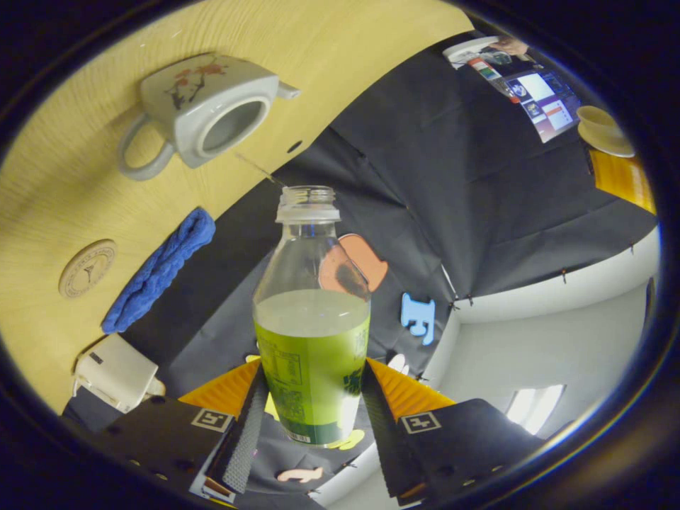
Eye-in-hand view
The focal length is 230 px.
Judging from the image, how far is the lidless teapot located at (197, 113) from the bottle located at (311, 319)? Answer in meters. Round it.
approx 0.12 meters

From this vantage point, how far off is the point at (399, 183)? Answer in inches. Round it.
About 41 inches.

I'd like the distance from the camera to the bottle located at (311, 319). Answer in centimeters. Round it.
Close to 9 centimeters.

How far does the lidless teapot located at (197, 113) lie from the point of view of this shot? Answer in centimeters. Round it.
Estimated at 7 centimeters.

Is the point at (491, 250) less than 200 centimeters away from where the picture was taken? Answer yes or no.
Yes.

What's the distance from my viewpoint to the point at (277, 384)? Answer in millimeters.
Close to 96 millimeters.

